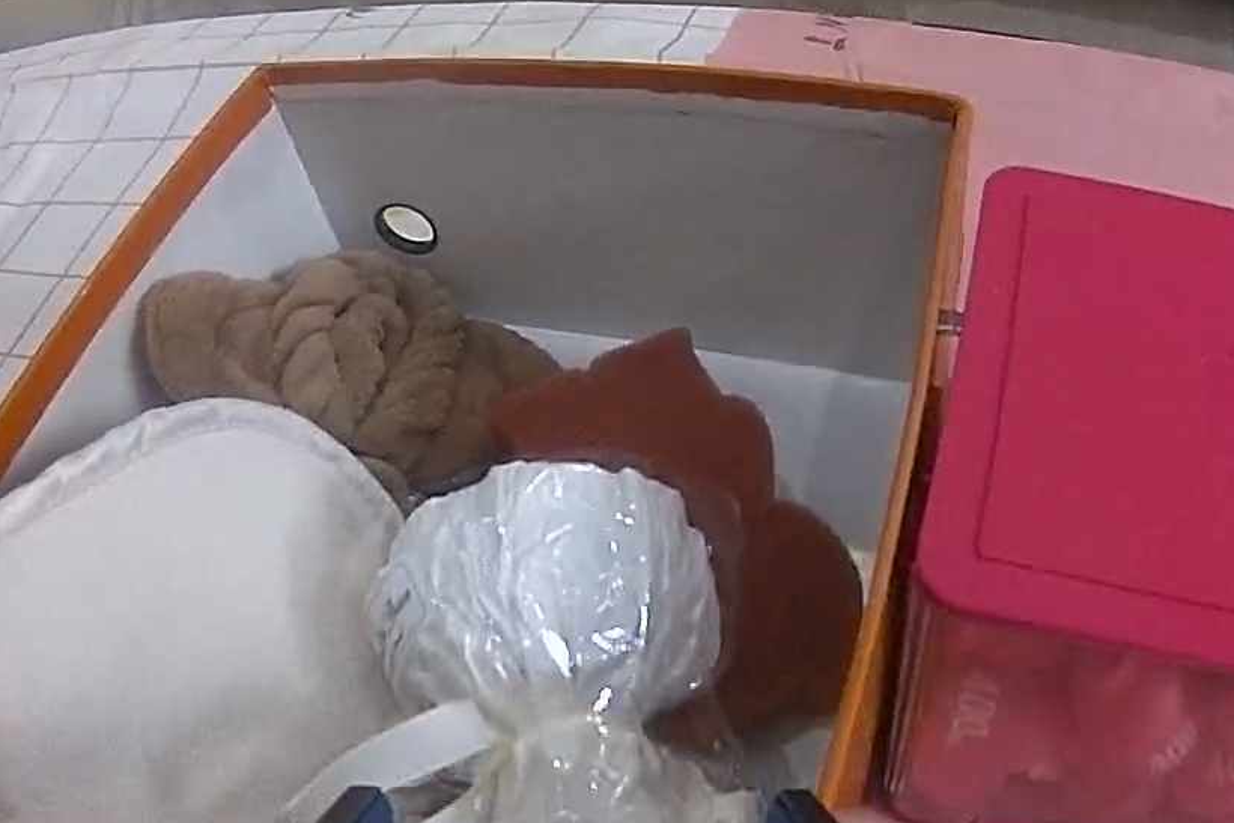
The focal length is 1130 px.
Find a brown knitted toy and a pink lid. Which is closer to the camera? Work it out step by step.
Brown knitted toy: pixel (352, 339), depth ≈ 32.1 cm
Pink lid: pixel (1213, 441), depth ≈ 18.9 cm
Comparison: 18.9 < 32.1
Closer to the camera: pink lid
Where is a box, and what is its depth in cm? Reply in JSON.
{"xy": [1204, 598], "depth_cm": 17.4}
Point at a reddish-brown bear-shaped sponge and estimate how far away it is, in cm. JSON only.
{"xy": [644, 408], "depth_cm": 31.0}
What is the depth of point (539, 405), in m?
0.314
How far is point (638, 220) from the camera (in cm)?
32.7
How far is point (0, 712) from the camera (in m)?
0.195
